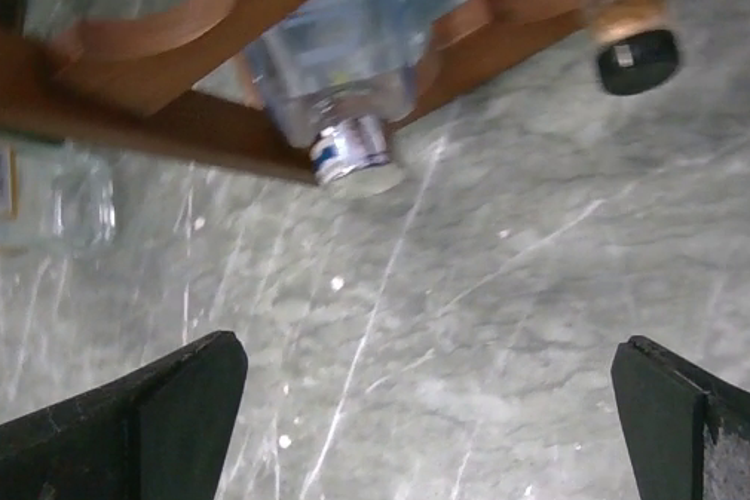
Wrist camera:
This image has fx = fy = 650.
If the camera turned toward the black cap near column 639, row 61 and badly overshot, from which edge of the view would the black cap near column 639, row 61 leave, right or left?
left
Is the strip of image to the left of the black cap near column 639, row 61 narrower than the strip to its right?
no
